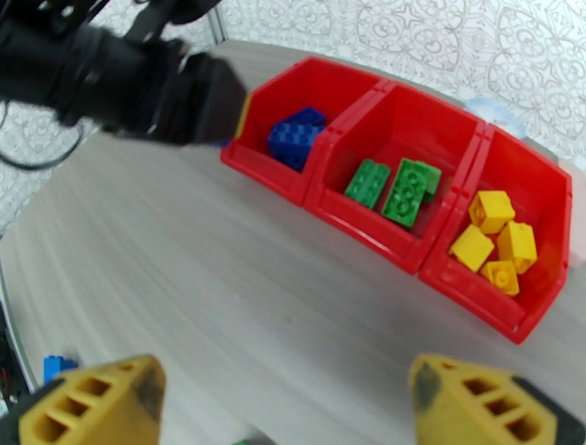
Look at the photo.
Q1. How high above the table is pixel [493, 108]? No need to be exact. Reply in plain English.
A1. Its height is 4 cm.

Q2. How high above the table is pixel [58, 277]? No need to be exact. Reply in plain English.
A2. Its height is 0 cm.

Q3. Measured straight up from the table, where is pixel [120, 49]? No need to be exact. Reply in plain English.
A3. Its height is 22 cm.

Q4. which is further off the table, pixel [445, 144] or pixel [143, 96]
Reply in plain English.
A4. Pixel [143, 96] is higher.

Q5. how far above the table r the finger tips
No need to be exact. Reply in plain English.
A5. I'd estimate 16 cm.

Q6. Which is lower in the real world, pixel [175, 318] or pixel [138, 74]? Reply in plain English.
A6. Pixel [175, 318] is lower.

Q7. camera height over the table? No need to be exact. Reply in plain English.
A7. The camera is at 26 cm.

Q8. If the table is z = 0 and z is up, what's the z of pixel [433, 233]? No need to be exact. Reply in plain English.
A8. Its height is 6 cm.

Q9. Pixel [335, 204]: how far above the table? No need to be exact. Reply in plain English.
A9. Its height is 4 cm.

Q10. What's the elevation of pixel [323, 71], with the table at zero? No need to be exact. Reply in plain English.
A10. It's 6 cm up.

